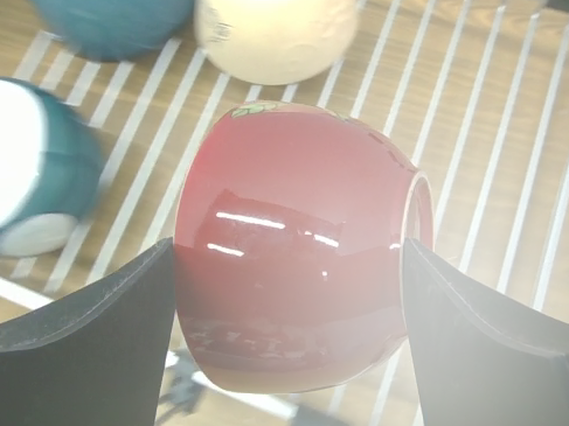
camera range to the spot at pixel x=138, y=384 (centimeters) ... 11.4
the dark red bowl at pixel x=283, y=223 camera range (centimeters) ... 13.4
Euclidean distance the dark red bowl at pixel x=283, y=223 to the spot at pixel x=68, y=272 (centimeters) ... 26.6
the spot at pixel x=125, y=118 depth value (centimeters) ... 36.6
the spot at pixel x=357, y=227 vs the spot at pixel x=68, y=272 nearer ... spot at pixel x=357, y=227
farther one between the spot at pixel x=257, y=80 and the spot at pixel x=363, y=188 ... spot at pixel x=257, y=80
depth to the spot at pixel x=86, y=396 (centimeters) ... 8.9
